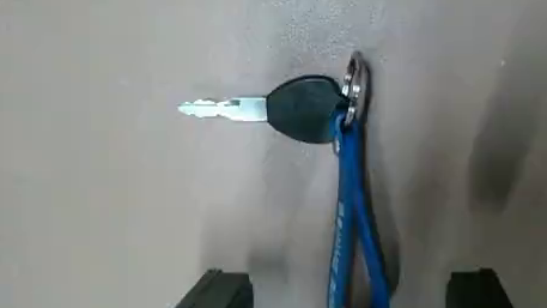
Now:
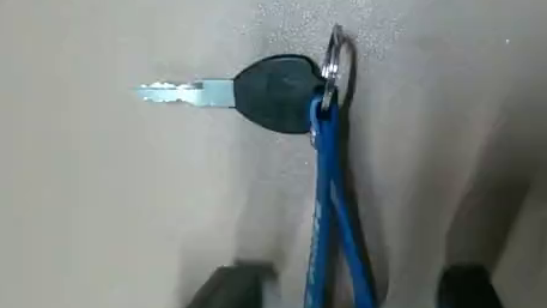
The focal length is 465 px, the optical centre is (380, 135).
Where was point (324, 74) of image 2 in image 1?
[345, 93]
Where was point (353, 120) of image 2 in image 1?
[368, 130]
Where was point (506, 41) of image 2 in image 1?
[500, 59]
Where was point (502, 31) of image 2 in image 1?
[496, 50]
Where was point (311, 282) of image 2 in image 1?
[335, 271]
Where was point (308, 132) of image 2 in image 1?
[331, 142]
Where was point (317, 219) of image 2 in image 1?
[340, 218]
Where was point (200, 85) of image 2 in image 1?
[237, 102]
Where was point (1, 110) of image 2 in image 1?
[57, 123]
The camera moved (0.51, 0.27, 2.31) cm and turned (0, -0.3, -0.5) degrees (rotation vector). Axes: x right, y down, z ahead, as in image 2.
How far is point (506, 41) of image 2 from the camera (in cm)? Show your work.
Same point in image 1: (500, 59)
Lens distortion: small
Corrected for the turn = (500, 59) rotated by (0, 0.3, 0.5) degrees = (503, 60)
Disparity in y = 60 - 41 = 19 px
Pixels from centre = 60 - 135 = -75 px
Depth = (focal length · move down - pixels from centre · move ahead) / disparity = (465 · 0.27 - (-75) · 2.31) / 19 = (125.55 - (-173.25)) / 19 = 298.8 / 19 = 15.7 cm
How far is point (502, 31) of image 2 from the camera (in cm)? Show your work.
Same point in image 1: (496, 50)
Lens distortion: small
Corrected for the turn = (496, 50) rotated by (0, 0.3, 0.5) degrees = (499, 51)
Disparity in y = 51 - 31 = 20 px
Pixels from centre = 51 - 135 = -84 px
Depth = (focal length · move down - pixels from centre · move ahead) / disparity = (465 · 0.27 - (-84) · 2.31) / 20 = (125.55 - (-194.04)) / 20 = 319.59 / 20 = 16.0 cm
